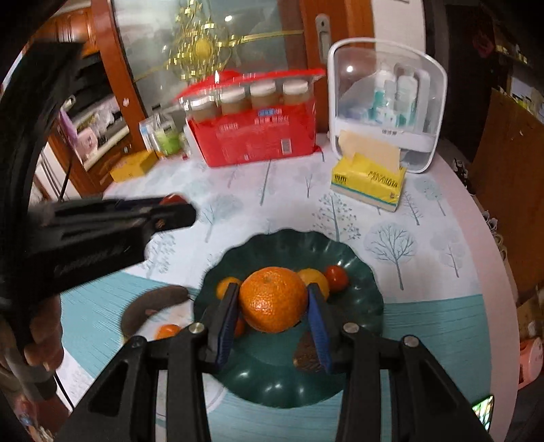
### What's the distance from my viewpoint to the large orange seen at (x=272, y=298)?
about 100 millimeters

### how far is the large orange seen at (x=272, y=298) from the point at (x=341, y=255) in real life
about 202 millimeters

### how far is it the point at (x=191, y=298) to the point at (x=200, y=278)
about 36 millimeters

